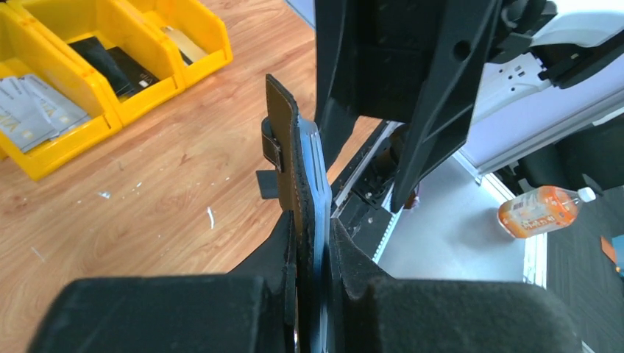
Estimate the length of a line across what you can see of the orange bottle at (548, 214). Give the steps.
Real size ≈ 10.9 cm
Edge pixels: (541, 186), (553, 230)
Size in pixels = √((553 − 541)² + (230 − 186)²) = 46 px
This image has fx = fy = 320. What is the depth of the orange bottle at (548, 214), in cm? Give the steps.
Distance = focal length × real size / size in pixels = 320 × 10.9 / 46 = 75.8 cm
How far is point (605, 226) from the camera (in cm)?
338.4
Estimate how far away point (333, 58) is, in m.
0.169
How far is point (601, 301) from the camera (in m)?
2.635
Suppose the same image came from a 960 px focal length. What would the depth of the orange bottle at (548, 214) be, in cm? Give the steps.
Distance = focal length × real size / size in pixels = 960 × 10.9 / 46 = 227.5 cm
